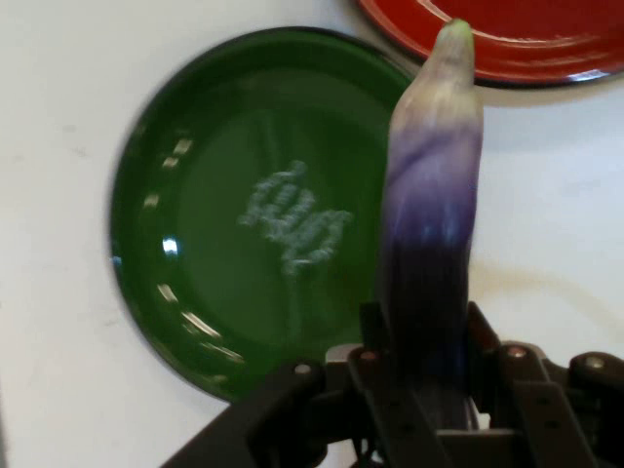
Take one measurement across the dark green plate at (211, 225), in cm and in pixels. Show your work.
Actual size ≈ 22.2 cm
Edge pixels: (215, 396), (280, 28)
Size in pixels = √((280 − 215)² + (396 − 28)²) = 374 px
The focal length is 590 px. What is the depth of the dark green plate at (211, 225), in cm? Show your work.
Depth = focal length × actual size ÷ size in pixels = 590 × 22.2 ÷ 374 = 35.0 cm
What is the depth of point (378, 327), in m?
0.163
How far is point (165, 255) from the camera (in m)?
0.388
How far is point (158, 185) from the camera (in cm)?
38.6
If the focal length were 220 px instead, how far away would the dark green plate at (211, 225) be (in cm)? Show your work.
Depth = focal length × actual size ÷ size in pixels = 220 × 22.2 ÷ 374 = 13.1 cm
